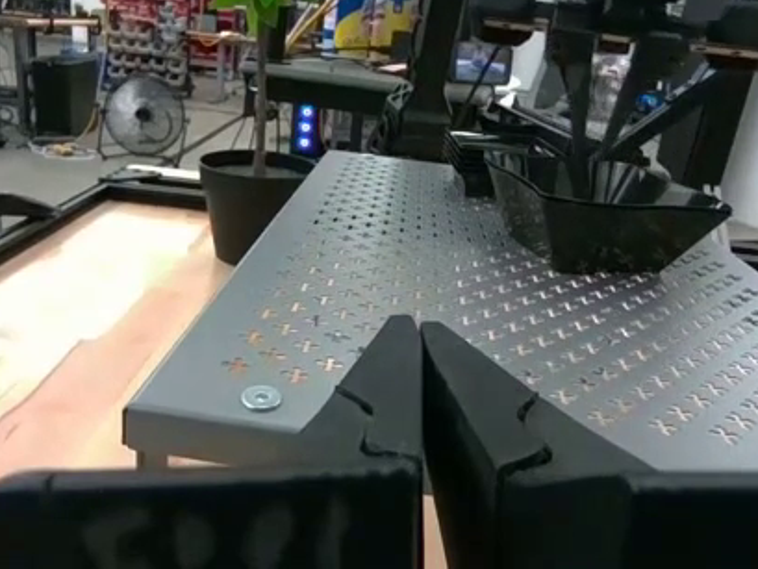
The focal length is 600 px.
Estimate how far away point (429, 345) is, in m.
0.092
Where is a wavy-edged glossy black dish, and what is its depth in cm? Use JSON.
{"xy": [621, 232], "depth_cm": 25.8}
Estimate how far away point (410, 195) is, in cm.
34.5
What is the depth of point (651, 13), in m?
0.358
